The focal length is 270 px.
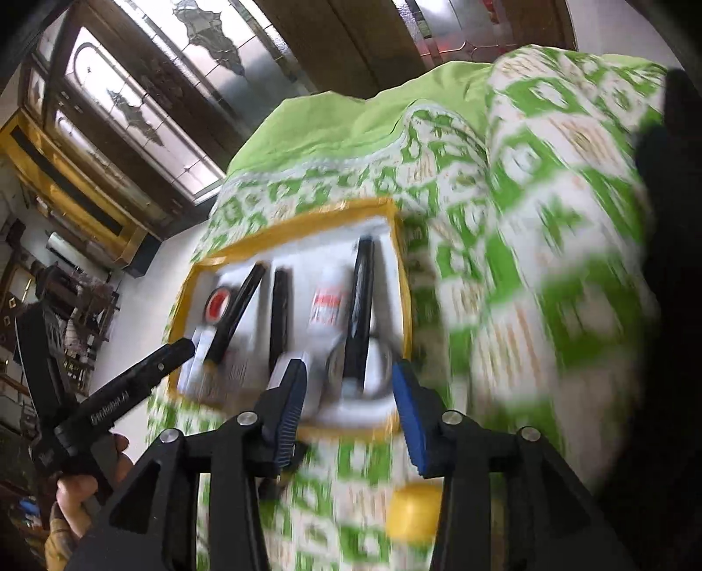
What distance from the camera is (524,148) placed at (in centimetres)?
9.6

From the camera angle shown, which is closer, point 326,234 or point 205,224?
point 326,234

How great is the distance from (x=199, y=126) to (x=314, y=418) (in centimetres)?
150.9

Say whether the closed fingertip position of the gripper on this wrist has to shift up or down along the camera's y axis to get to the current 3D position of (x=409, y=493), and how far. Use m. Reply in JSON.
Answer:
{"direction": "down", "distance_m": 0.089}

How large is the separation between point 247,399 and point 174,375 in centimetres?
14.4

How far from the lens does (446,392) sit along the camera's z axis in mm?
177

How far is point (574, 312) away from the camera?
6.8 cm

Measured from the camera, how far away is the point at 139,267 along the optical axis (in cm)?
212.0

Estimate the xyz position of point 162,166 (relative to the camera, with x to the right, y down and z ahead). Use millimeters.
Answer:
(-1265, -871, 1337)

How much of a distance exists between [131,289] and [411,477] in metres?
3.19

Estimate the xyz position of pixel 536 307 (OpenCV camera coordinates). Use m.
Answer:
(0.070, 0.005, 0.084)

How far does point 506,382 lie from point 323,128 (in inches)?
16.11

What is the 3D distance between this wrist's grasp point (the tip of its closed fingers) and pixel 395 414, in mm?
48

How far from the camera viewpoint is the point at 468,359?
173mm

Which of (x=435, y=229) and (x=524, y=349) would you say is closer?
(x=524, y=349)

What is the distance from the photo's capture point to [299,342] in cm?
25.0

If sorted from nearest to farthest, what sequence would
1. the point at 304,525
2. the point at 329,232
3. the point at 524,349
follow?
1. the point at 524,349
2. the point at 304,525
3. the point at 329,232

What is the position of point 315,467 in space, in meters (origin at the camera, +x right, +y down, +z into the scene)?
(-0.028, 0.139, 0.186)

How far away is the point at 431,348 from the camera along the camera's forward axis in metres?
0.19

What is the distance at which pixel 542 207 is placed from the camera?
0.09m

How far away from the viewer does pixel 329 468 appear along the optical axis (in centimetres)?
18.1

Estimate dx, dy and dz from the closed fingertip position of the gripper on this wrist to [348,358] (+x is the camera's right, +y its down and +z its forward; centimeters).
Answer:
(-0.2, 0.6, 5.2)

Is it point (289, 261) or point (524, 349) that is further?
point (289, 261)

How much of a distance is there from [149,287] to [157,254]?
467 millimetres

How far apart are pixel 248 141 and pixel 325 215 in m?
0.25

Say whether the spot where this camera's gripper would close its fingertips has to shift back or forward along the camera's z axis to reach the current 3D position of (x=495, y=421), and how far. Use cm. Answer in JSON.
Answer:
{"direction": "back", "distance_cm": 3.9}

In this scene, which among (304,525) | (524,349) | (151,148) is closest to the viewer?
(524,349)
